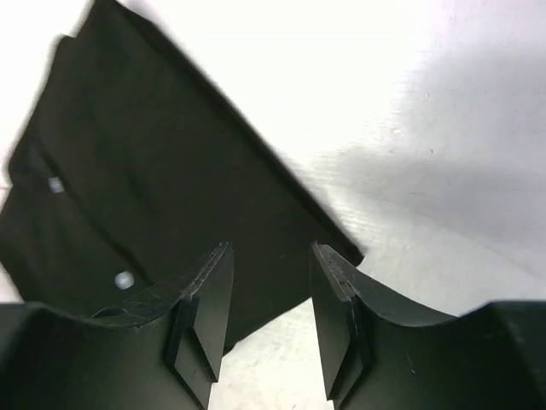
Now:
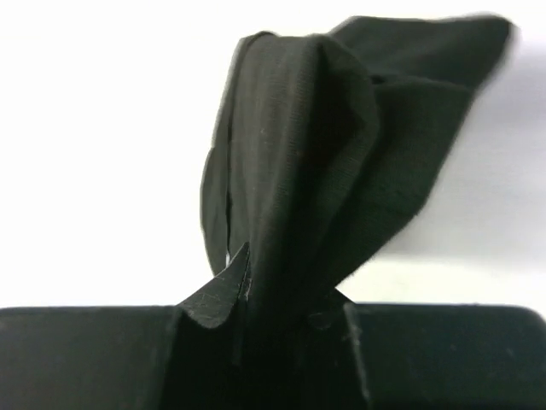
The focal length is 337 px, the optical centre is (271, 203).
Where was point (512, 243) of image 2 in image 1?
out of view
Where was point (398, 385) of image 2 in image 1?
on the gripper
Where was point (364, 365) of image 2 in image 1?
on the gripper
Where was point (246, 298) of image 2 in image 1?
on the gripper
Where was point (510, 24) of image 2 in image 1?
out of view
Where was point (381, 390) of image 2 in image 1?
on the gripper
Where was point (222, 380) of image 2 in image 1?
on the gripper
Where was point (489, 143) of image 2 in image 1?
out of view
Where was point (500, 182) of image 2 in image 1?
out of view
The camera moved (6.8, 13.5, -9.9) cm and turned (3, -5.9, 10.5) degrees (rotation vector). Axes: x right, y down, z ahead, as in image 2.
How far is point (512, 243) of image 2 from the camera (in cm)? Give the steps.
Same point in image 1: out of view, so can't triangulate
Depth by eye ≈ 25.4 cm
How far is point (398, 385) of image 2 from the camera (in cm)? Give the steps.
Same point in image 1: it moves with the camera, so can't triangulate
Depth by eye ≈ 2.8 cm
